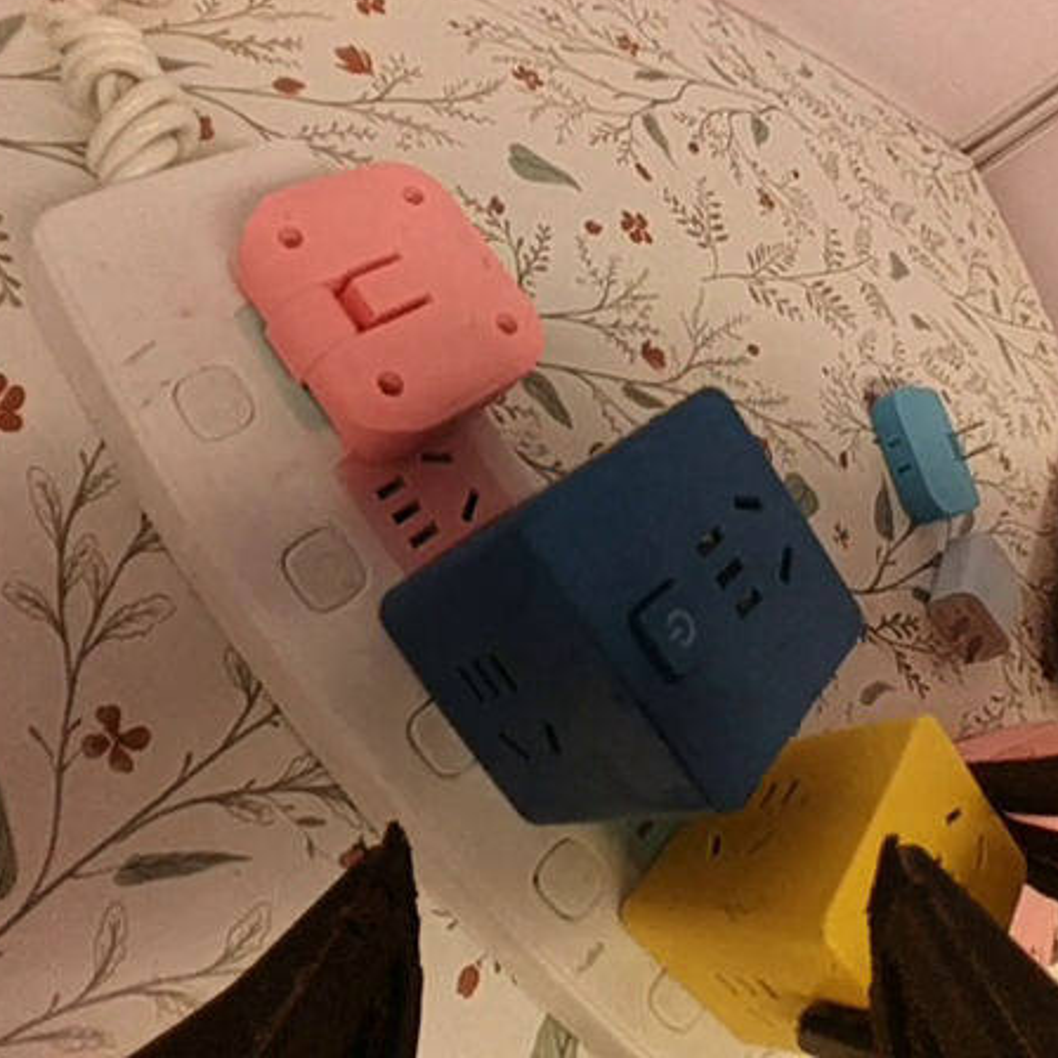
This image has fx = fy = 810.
Q1. Using column numbers that increase to the right, is the column of the yellow cube at (839, 872) the smaller number compared with the strip at (157, 327)?
1. no 2. yes
A1. 1. no

Q2. If a push sent the strip at (157, 327) sliding away from the yellow cube at (839, 872), which direction would it head from the camera's viewpoint, right or left?
1. right 2. left
A2. 2. left

Q3. In top-left-origin pixel coordinates, is the y of the strip at (157, 327) minus the y of the blue cube at (629, 610) positive or negative?
1. positive 2. negative
A3. 2. negative

Q4. If the image is covered over from the bottom upward, is the yellow cube at (839, 872) hidden before the strip at (157, 327)?
1. no 2. yes
A4. 2. yes

